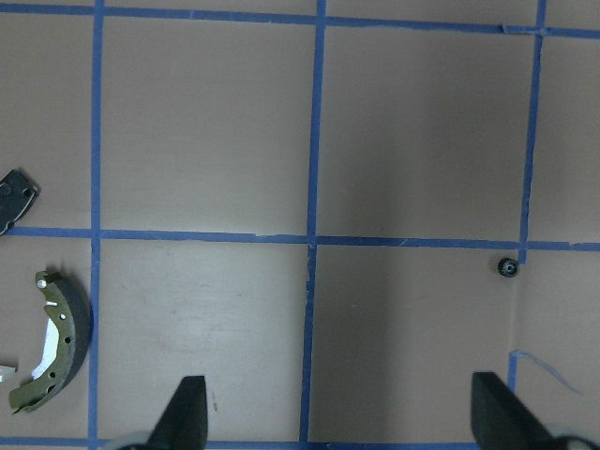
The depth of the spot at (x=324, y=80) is 48 centimeters.
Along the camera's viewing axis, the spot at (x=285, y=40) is 47 centimeters out.
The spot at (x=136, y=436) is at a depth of 49 centimeters.
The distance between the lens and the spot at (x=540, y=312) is 51 centimeters.
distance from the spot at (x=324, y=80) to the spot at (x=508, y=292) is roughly 32 centimeters
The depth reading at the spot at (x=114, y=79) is 47 centimeters.
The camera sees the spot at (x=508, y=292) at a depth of 50 centimeters.
